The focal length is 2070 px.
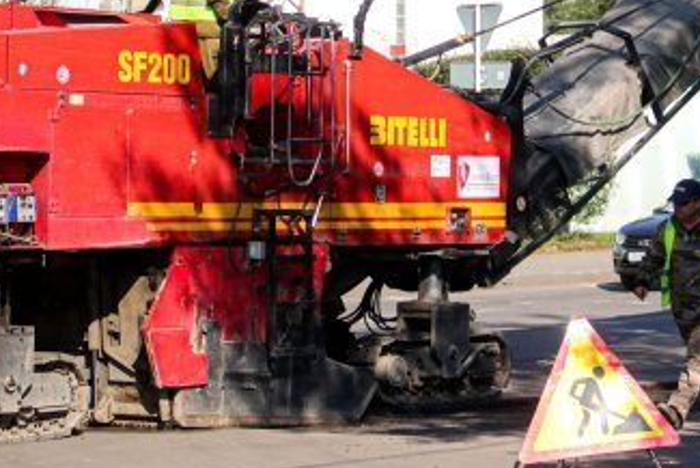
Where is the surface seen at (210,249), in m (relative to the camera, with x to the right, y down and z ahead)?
(-0.91, 0.10, 13.57)

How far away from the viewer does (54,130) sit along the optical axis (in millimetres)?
12794

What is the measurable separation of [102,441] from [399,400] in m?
2.49

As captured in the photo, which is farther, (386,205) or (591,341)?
(386,205)

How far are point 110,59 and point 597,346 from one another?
3.57m

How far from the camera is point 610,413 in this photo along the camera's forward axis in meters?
11.9

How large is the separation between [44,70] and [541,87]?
499 centimetres

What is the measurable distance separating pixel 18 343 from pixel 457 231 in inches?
140

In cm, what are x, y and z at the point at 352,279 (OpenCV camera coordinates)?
(2, 32, 1494)

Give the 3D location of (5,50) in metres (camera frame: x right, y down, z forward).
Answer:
(-2.11, -1.12, 12.69)

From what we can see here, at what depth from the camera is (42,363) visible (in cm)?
1338

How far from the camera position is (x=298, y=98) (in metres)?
13.9

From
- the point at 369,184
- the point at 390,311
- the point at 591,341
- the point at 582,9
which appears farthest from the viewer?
the point at 582,9

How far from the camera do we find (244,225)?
1375 cm

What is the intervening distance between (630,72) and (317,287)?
149 inches

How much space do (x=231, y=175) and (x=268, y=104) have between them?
1.76 feet

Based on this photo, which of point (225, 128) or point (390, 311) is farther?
point (390, 311)

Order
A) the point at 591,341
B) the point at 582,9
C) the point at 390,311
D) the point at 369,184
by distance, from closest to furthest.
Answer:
the point at 591,341
the point at 369,184
the point at 390,311
the point at 582,9

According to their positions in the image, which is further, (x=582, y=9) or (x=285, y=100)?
(x=582, y=9)

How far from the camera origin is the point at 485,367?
15393 millimetres

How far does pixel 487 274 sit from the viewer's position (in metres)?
15.7

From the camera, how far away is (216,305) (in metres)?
13.7

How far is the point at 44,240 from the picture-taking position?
41.9 ft
